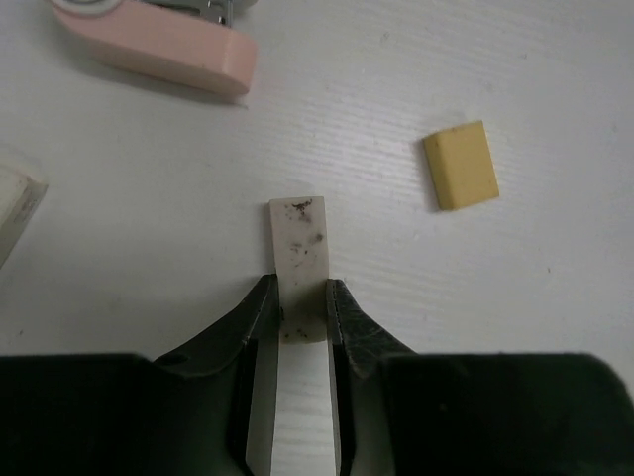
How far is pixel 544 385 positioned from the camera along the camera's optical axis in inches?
1.28

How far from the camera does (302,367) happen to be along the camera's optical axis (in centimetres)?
15.3

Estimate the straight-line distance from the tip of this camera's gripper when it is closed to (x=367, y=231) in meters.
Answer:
0.034

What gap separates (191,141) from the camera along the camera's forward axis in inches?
5.73

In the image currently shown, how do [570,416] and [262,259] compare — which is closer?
[570,416]

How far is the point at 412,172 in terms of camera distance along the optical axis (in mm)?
162

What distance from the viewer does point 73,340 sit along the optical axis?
0.463ft

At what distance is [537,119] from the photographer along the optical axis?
0.564 feet

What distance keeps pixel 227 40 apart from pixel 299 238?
2.80 inches

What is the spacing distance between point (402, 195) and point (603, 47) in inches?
4.72

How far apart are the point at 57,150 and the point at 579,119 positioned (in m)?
0.217

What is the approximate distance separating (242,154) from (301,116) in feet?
0.091

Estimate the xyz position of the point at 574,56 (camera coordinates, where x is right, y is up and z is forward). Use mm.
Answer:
(115, 85, 174)

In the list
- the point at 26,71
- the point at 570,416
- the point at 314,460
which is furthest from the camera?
the point at 314,460

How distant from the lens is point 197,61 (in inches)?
4.86

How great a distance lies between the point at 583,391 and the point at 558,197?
17.1 cm

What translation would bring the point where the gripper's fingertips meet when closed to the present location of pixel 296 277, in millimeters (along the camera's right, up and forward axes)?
(-3, 4, -6)

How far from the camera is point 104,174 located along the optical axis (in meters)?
0.141

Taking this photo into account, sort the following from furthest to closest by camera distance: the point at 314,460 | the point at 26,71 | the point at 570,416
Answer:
the point at 314,460, the point at 26,71, the point at 570,416

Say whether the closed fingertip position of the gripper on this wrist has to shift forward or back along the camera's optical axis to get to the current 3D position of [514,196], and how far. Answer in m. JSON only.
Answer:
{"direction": "forward", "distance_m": 0.022}

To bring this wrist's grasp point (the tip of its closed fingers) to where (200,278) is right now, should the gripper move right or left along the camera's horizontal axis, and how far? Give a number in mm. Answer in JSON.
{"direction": "left", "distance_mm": 40}

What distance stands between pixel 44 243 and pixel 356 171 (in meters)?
0.119

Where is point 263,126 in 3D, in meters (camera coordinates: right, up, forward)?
(-0.022, 0.045, 0.150)

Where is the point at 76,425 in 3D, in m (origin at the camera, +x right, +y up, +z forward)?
(-0.019, -0.014, 0.030)

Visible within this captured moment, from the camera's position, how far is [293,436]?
15.6cm

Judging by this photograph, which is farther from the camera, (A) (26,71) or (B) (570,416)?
(A) (26,71)
